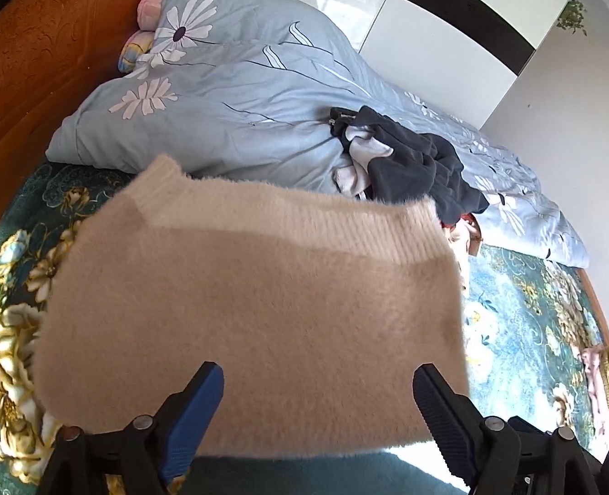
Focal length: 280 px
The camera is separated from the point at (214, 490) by 186 mm.
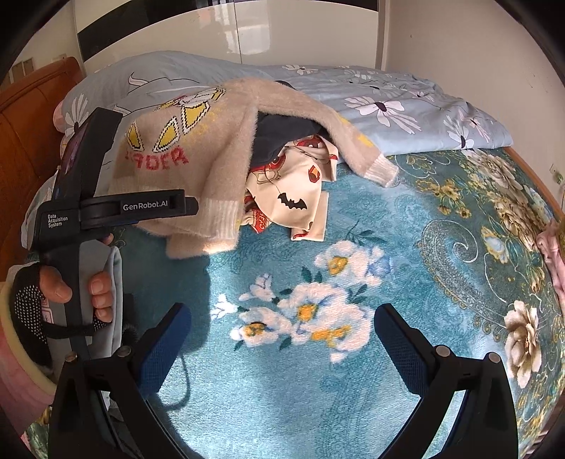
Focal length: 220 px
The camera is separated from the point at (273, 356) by 217 mm.
